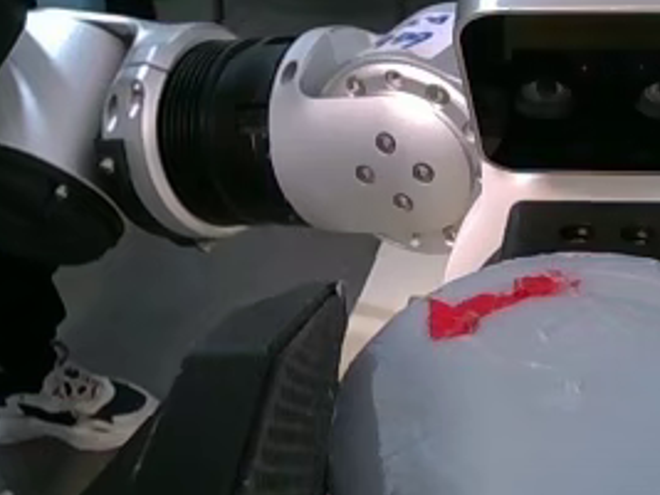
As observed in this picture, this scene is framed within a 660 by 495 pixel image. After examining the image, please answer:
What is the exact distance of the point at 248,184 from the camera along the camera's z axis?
0.974 ft

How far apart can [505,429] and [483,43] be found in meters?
0.074

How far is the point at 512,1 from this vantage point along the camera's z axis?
0.440 feet

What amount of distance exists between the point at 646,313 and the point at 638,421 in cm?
1.4

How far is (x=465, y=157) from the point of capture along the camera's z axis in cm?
25.5

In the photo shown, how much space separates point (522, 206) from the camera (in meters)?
0.172

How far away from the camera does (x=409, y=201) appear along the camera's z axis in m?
0.273

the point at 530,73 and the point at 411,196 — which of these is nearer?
the point at 530,73

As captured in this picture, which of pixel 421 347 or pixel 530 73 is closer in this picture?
pixel 421 347

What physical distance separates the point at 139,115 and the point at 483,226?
0.512 feet

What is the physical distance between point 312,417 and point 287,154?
0.201 meters

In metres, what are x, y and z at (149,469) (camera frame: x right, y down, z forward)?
(-0.012, 0.015, 0.070)

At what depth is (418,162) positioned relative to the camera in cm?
26.2

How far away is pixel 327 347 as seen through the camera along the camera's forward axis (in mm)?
91

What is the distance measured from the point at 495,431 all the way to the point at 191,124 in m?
0.228

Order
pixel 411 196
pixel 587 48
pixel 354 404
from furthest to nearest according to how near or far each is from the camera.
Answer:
pixel 411 196
pixel 587 48
pixel 354 404

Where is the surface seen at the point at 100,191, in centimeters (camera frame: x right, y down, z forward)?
(-7.0, -1.8, 31.7)

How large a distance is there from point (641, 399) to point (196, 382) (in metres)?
0.038

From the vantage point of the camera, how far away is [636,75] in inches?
5.49

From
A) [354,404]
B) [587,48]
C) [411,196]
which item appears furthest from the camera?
[411,196]

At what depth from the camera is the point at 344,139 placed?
0.268 m

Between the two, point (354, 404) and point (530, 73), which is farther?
point (530, 73)

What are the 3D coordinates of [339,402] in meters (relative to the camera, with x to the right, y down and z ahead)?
(0.001, 0.014, 0.093)
